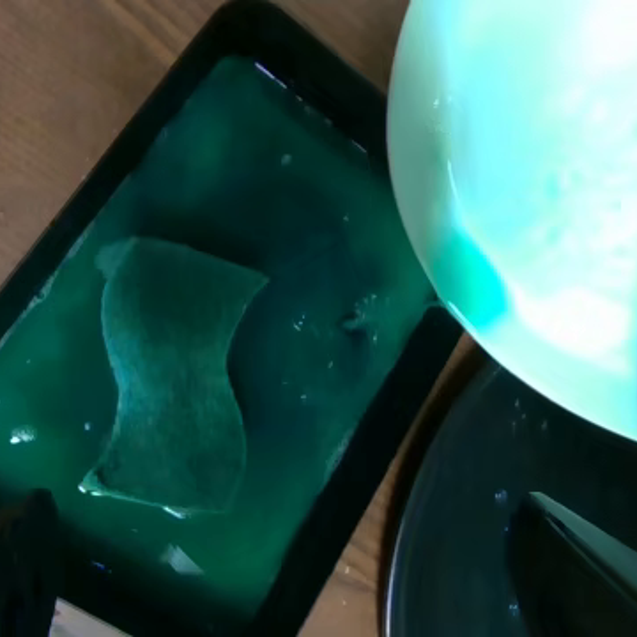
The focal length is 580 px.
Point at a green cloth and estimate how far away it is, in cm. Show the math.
Pixel: (177, 298)
Edge pixels: (155, 504), (184, 247)
Span in the image = √((184 - 155)² + (504 - 247)²) = 259 px
Real span ≈ 12.0 cm
Depth = focal length × real span / span in the image = 580 × 12.0 / 259 = 26.9 cm
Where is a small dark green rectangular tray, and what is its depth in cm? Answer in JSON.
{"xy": [252, 32], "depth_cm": 28.6}
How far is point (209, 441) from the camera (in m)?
0.272
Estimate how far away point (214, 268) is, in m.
0.281
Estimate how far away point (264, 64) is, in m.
0.302
